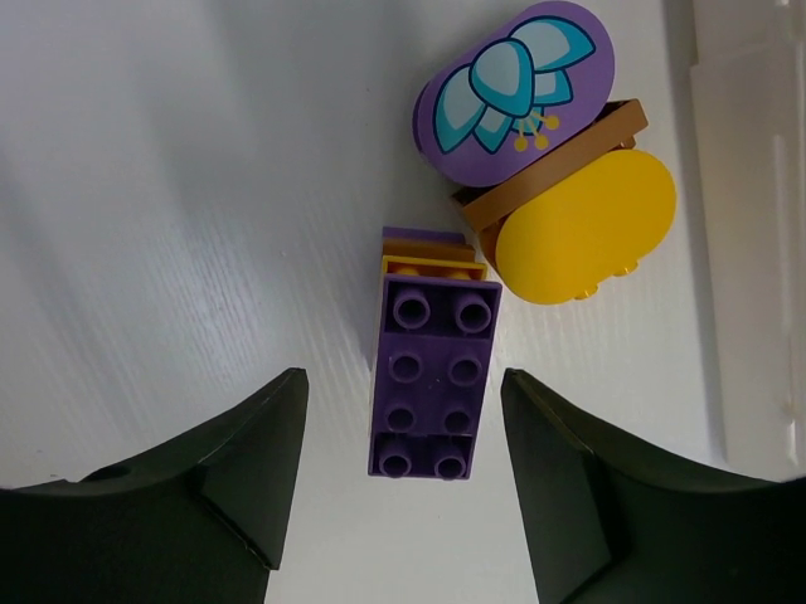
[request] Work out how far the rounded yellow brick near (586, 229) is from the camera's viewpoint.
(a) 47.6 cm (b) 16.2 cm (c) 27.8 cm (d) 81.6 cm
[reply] b
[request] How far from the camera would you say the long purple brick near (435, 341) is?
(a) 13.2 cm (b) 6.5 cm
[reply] a
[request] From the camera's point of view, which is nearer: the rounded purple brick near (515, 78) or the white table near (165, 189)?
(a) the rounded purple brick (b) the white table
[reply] a
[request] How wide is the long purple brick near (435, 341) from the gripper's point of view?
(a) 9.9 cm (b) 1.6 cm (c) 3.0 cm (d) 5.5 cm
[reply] c
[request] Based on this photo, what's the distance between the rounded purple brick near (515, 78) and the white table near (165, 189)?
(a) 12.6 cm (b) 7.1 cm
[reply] a
